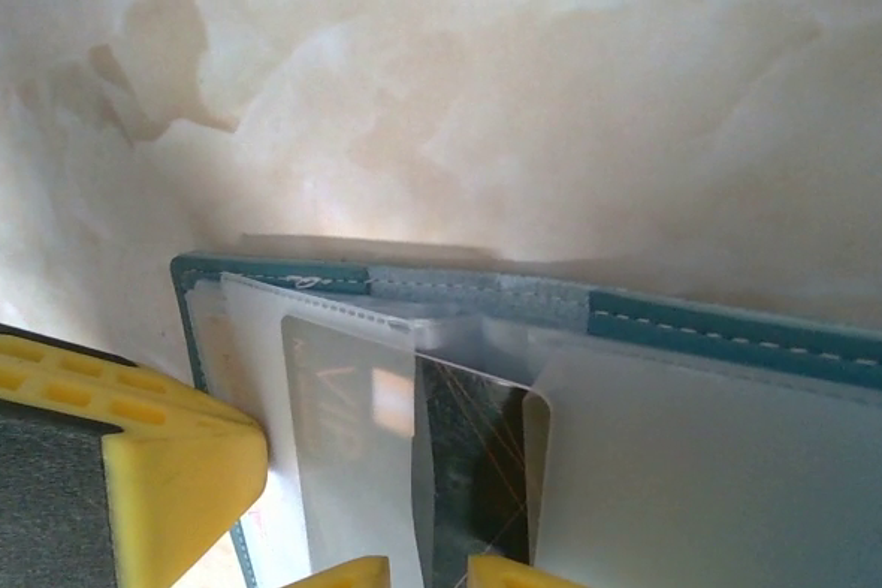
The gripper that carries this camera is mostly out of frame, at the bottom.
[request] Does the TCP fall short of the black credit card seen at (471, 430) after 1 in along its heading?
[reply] no
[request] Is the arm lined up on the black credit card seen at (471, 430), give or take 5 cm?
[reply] yes
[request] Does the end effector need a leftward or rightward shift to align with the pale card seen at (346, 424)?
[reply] left
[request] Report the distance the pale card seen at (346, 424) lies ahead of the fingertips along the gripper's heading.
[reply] 3.0 cm
